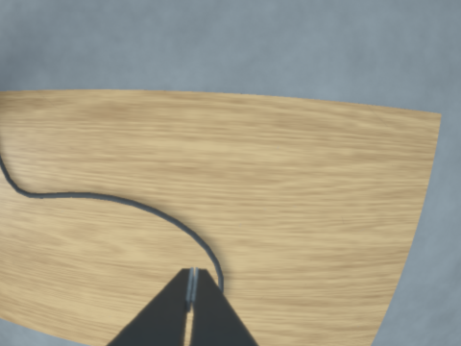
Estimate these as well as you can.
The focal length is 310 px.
Point <335, 6> closer than 200 millimetres to the fingertips?
nope
How far is point <447, 196> from the end effector fingertips? No need to be exact.
333 millimetres
Gripper needs to face point <113, 3>. What's the shift across and up/down? No need to be exact.
left: 91 millimetres; up: 145 millimetres
How far is it, along the gripper's heading, from the fingertips to point <113, 3>? No need to be exact.
190 millimetres
